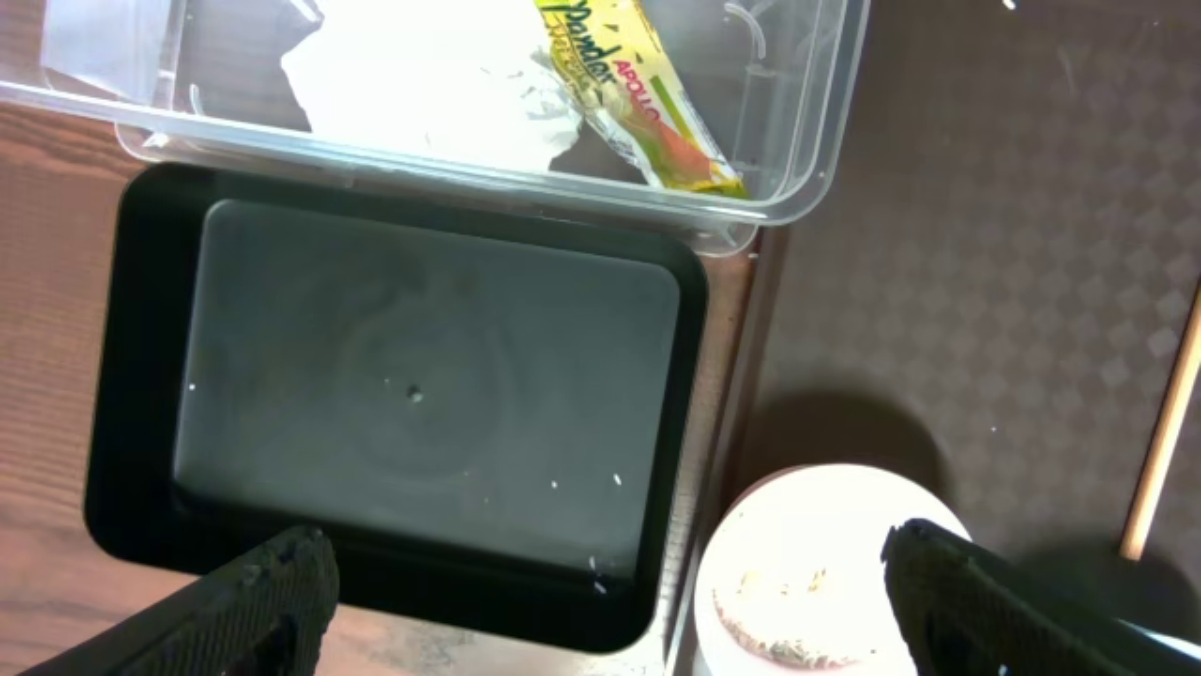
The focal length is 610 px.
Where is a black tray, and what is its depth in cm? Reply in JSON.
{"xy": [398, 367], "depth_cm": 31.0}
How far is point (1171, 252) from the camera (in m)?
0.28
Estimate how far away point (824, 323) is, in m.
0.29
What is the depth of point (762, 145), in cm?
28.8
